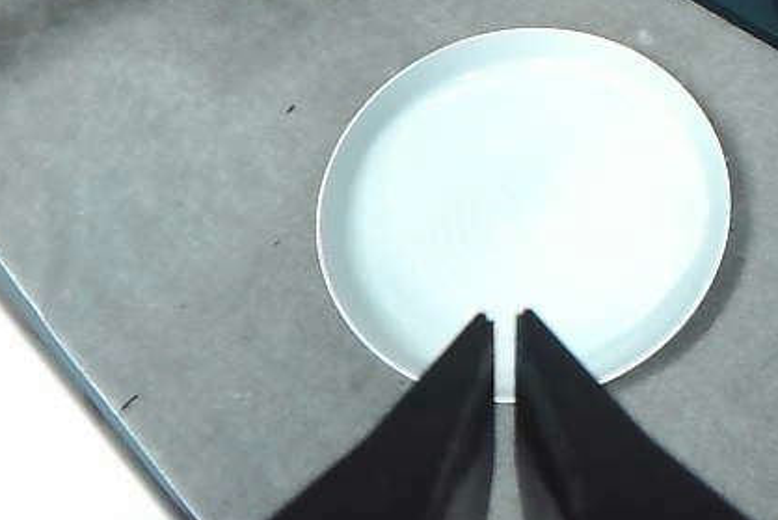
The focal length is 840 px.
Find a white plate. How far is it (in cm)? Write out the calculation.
Location: (536, 168)
Opposite edges: (318, 253), (725, 171)
Apparent size = sqrt((725 - 318)**2 + (253 - 171)**2) = 415 px
Real size ~ 18.3 cm
Depth = focal length * real size / apparent size = 840 * 18.3 / 415 = 37.0 cm
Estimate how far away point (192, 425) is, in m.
0.36
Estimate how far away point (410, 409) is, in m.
0.09
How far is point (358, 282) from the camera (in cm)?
37.3
